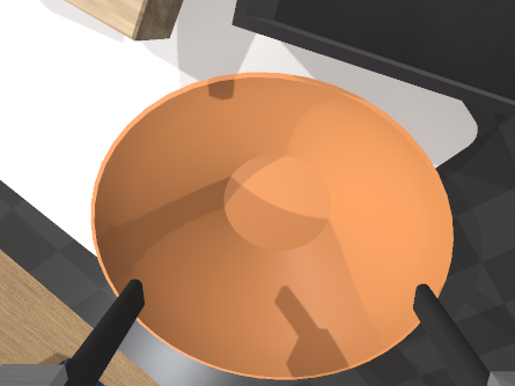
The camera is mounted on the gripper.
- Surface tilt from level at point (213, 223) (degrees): 42
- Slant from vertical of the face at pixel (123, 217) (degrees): 34
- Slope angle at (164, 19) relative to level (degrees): 90
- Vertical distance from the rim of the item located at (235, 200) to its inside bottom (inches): 2
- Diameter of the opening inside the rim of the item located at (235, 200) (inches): 6
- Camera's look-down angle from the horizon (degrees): 64
